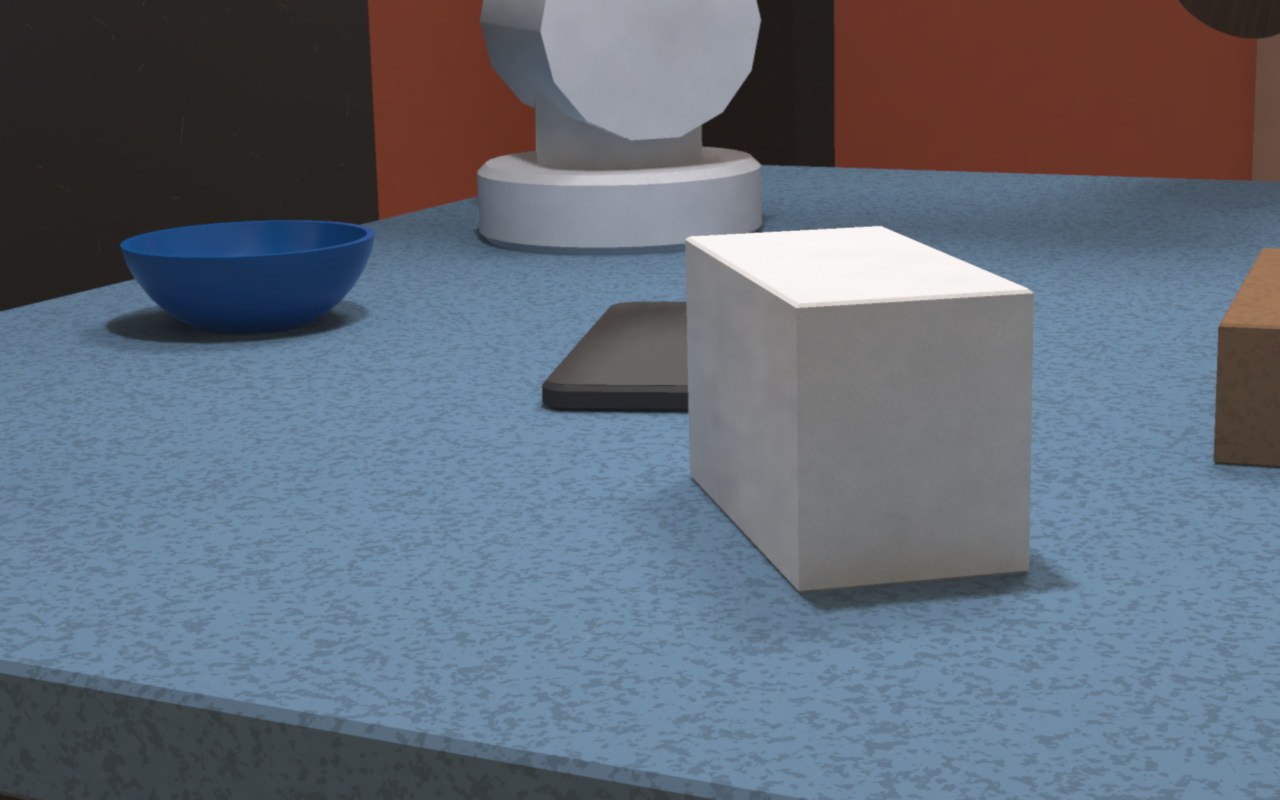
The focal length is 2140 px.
Q: What's the distance to the spot at x=767, y=470 from the camera position? (in inches)
A: 19.0
Q: Seen from the camera, which is farther off, the spot at x=374, y=531 or the bowl @ x=250, y=279?
A: bowl @ x=250, y=279
Q: What's the distance between the box @ x=861, y=405 and the bowl @ x=250, y=279? (in inches)
A: 13.6
Q: The box @ x=861, y=405 vs the spot at x=1120, y=450, which is nearer the lens?
A: box @ x=861, y=405
Q: I'd like the distance from the camera to the spot at x=859, y=661. (in inches)
A: 16.6
Q: Are the camera and the spot at x=637, y=661 separated by more than 30in? Reply YES or NO.
A: NO
